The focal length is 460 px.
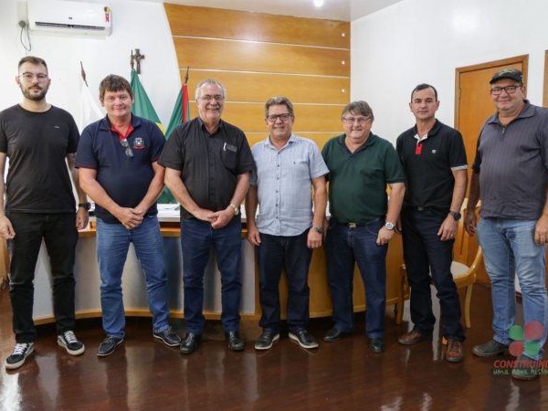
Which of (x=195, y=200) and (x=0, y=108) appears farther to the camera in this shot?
(x=0, y=108)

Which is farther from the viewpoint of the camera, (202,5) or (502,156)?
(202,5)

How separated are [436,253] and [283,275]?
0.93 metres

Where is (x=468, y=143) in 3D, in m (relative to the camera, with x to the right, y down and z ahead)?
(1.73, -0.55, 4.13)

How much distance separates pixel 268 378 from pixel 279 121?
4.51ft

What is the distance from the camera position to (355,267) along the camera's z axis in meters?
3.08

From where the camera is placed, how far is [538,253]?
234cm

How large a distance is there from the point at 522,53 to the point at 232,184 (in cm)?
260

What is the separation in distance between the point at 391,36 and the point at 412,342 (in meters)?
3.40

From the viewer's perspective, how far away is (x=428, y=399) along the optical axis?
2207 mm

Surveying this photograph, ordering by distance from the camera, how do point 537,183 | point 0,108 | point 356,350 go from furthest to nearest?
1. point 0,108
2. point 356,350
3. point 537,183

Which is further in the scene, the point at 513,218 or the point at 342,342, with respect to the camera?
the point at 342,342

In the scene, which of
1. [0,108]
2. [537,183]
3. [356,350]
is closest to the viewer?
[537,183]

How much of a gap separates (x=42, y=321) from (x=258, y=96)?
10.7ft

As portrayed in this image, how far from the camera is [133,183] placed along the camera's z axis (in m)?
2.57

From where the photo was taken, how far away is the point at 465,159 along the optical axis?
8.21 ft

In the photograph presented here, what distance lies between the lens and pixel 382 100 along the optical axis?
516cm

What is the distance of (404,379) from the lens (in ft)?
7.88

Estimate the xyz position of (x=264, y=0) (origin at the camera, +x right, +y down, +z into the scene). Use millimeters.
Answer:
(-98, -2094, 4738)

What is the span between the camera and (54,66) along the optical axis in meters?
4.50

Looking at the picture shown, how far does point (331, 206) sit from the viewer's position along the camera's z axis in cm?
271

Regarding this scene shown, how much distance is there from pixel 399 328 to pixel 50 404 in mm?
2101

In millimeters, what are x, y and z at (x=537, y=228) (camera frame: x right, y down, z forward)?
(1300, 115, 2289)
